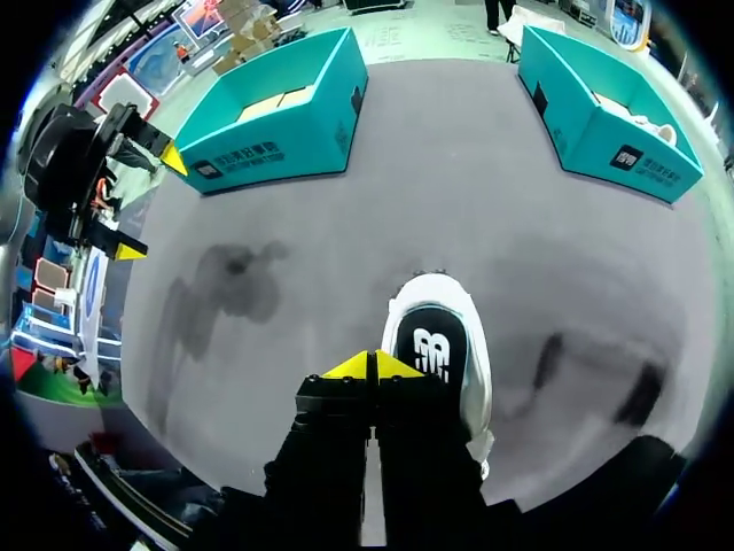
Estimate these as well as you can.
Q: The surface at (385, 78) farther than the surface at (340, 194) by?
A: 0.071 m.
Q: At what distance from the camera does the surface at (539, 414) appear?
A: 0.199 m.
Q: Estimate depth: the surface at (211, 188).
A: 0.417 m.
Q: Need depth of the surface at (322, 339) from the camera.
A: 0.289 m.
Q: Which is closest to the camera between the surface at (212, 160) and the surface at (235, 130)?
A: The surface at (235, 130).
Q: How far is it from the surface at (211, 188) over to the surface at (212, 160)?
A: 0.115 m.
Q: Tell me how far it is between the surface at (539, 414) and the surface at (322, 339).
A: 0.292 m.
